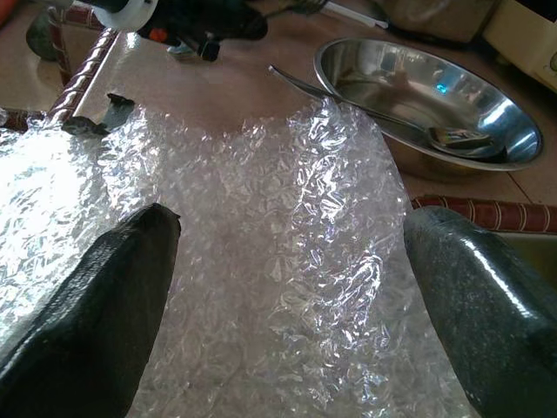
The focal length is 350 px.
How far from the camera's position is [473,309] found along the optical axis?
66 millimetres

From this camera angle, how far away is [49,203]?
0.126m

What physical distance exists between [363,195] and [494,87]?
21.6 cm

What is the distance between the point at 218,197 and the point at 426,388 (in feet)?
0.297

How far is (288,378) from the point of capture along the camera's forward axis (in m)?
0.091

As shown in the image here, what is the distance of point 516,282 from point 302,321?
0.190 feet

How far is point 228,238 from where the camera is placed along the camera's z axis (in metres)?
0.120

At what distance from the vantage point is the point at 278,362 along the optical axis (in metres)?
0.093

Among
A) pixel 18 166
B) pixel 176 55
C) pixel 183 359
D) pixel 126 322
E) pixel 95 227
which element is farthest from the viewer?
pixel 176 55

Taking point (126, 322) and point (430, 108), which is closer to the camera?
point (126, 322)

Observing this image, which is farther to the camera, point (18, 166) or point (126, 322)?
point (18, 166)

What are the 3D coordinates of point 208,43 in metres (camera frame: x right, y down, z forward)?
(-0.048, -0.106, 0.231)

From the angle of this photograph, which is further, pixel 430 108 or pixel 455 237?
pixel 430 108

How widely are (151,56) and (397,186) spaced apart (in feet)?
0.700

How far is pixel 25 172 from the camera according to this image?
0.139m

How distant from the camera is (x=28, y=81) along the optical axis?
38.2 centimetres

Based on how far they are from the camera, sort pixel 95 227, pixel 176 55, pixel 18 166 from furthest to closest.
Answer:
1. pixel 176 55
2. pixel 18 166
3. pixel 95 227

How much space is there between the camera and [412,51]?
28.9 centimetres

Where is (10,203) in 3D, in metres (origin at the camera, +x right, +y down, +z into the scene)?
(-0.099, 0.000, 0.126)

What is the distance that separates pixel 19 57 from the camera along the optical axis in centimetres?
40.8

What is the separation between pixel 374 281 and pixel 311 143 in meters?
0.071

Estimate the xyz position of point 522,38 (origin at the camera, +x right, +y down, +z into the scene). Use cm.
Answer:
(26.0, -17.6, 37.0)

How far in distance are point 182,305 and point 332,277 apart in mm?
46
